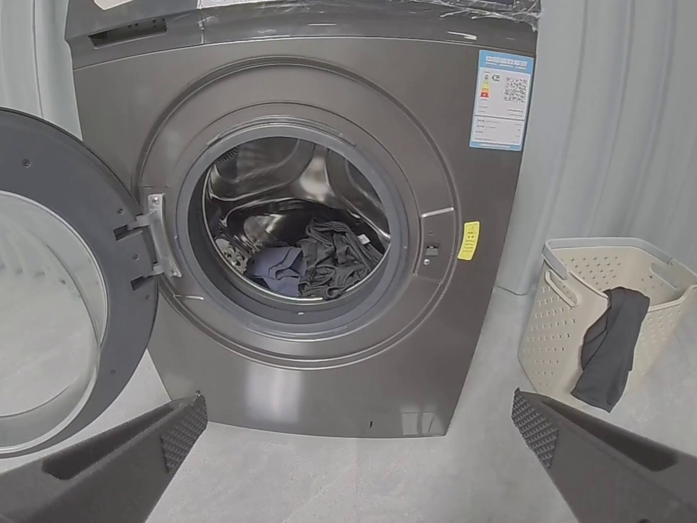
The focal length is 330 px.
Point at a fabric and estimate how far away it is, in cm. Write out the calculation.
Position in the image: (279, 267)
Edge pixels: (250, 260), (302, 274)
Apparent size = sqrt((302 - 250)**2 + (274 - 260)**2) = 54 px
Real size ~ 10.7 cm
Distance = focal length * real size / apparent size = 330 * 10.7 / 54 = 65.4 cm
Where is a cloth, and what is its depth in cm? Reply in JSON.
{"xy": [607, 351], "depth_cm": 48.6}
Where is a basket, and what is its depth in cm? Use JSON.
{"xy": [620, 260], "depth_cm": 75.3}
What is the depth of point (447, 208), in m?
0.401
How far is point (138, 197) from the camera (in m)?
0.409
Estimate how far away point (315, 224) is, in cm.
67.3
